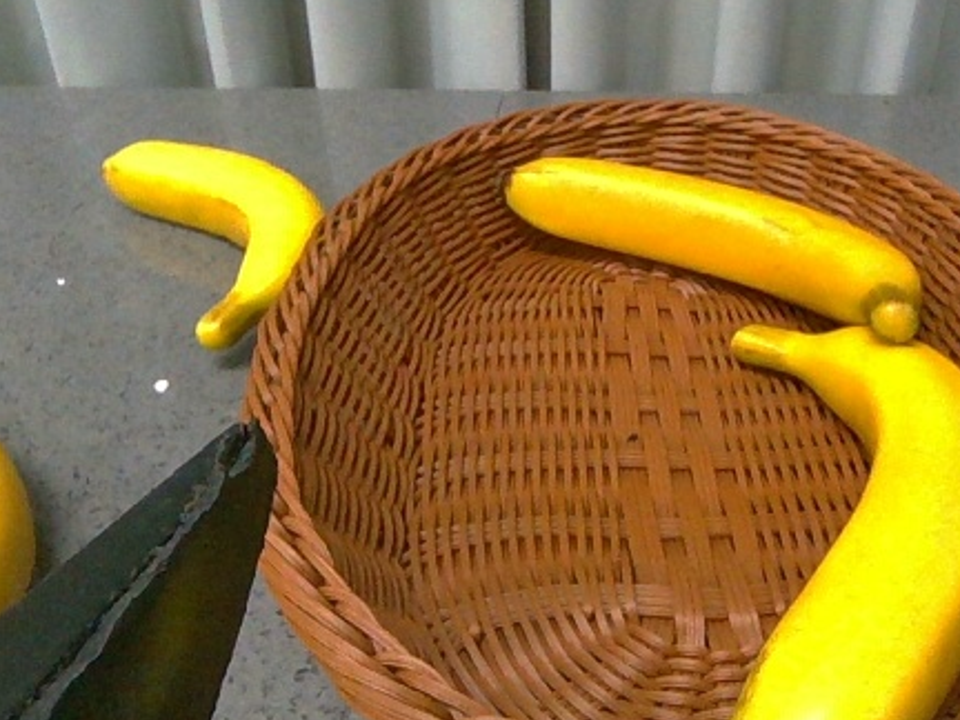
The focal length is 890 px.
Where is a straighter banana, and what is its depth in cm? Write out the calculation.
Pixel: (707, 230)
Endpoints: (518, 169), (920, 297)
Span in pixels = √((920 − 518)² + (297 − 169)²) = 422 px
True span ≈ 17.8 cm
Depth = focal length × true span / span in pixels = 890 × 17.8 / 422 = 37.5 cm
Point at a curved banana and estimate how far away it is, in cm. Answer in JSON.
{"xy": [898, 541], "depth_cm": 22.8}
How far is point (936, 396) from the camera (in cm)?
27.8
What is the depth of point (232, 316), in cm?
35.9
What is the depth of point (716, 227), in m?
0.375
